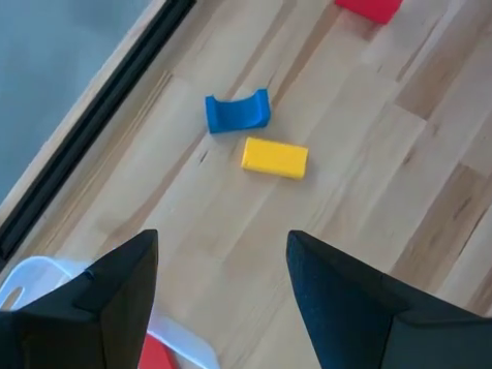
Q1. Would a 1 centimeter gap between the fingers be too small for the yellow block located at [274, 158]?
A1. Yes

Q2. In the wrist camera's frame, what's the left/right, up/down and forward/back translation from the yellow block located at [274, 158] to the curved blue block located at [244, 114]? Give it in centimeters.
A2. left by 2.8, up by 4.6 and forward by 1.2

